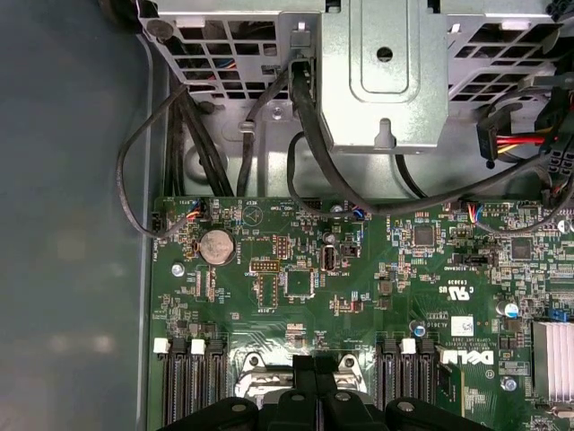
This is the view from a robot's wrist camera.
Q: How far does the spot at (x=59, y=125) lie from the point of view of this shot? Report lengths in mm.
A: Estimated at 132 millimeters.
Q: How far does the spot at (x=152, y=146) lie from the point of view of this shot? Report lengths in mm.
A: Estimated at 216 millimeters.
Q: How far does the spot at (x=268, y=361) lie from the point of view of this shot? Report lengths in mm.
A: Estimated at 208 millimeters.
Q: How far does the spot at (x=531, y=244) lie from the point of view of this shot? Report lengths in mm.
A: Estimated at 210 millimeters.
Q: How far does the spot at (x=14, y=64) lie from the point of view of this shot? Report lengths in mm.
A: Estimated at 109 millimeters.
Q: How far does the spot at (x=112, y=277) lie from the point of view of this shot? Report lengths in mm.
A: Estimated at 173 millimeters.
